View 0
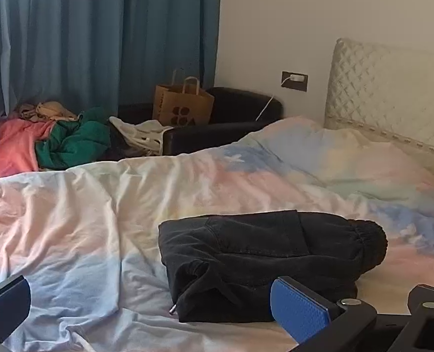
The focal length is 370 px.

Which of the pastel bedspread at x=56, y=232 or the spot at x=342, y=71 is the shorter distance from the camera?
the pastel bedspread at x=56, y=232
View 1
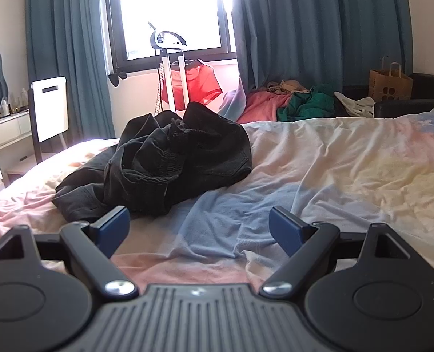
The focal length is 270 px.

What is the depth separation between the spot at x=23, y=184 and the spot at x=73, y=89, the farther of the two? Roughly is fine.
around 123 centimetres
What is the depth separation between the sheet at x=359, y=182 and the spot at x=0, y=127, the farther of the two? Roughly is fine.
around 70 centimetres
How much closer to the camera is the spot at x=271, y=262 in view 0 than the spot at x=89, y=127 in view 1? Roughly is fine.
147 centimetres
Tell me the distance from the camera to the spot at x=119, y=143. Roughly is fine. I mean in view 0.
around 160 centimetres
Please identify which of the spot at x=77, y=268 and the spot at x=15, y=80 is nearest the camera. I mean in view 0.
the spot at x=77, y=268
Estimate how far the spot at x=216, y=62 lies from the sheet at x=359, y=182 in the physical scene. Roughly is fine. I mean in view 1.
around 159 centimetres
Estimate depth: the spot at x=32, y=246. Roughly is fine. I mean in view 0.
around 61 centimetres
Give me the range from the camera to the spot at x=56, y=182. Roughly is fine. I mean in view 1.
around 64 centimetres
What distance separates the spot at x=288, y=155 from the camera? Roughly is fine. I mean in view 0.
around 120 centimetres
